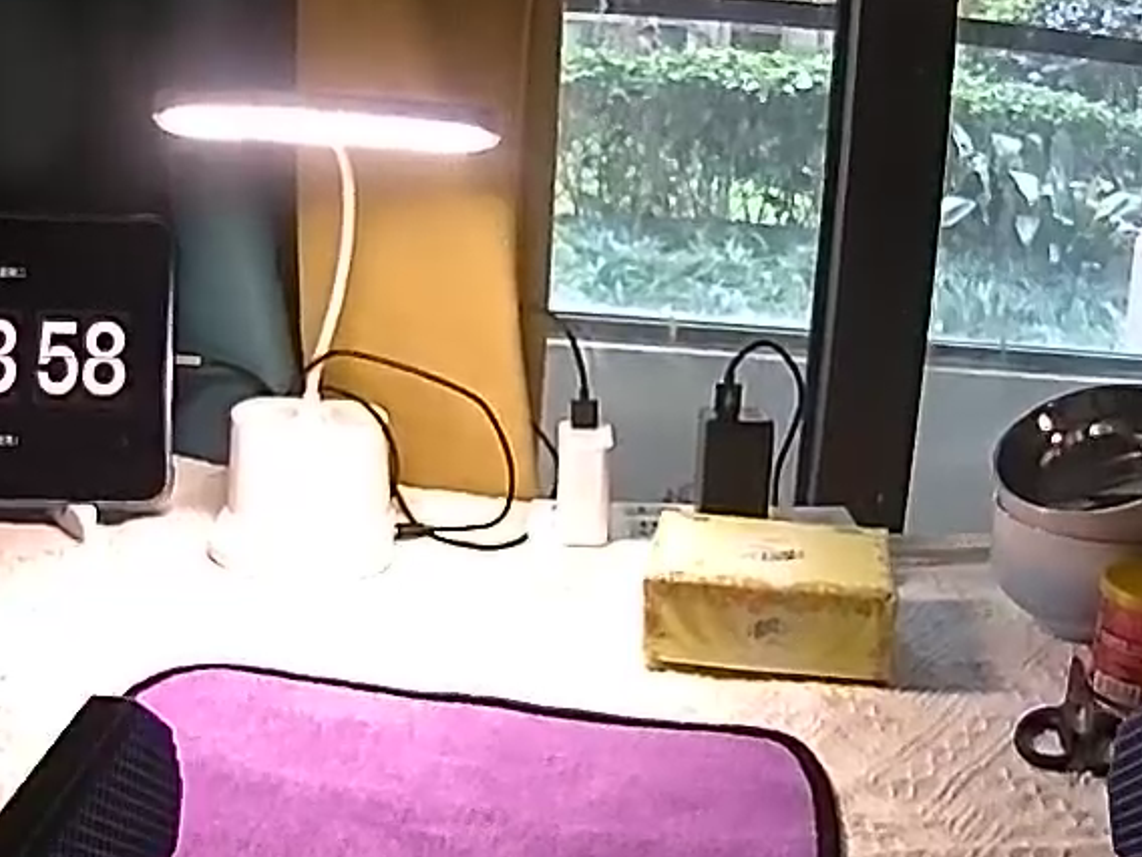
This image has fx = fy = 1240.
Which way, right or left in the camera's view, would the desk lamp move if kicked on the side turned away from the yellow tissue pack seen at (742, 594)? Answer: Right.
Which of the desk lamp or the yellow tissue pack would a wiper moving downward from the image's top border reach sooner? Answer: The desk lamp.
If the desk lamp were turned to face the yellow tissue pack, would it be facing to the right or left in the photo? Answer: Right.
